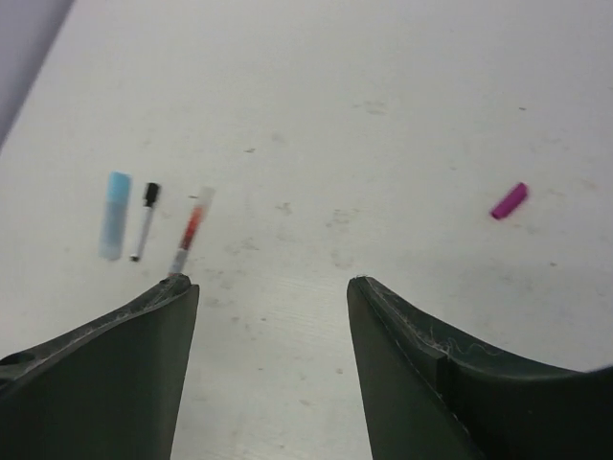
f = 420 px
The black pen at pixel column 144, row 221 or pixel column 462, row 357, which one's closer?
pixel column 462, row 357

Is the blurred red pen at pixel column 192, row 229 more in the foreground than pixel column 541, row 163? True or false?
False

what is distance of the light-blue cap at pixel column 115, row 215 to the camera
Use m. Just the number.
0.527

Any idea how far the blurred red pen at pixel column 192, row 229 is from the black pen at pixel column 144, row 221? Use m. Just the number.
0.073

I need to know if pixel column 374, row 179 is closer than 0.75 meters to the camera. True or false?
True

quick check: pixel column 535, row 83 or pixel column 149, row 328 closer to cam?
pixel column 149, row 328

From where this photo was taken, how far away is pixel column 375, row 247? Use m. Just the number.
0.440

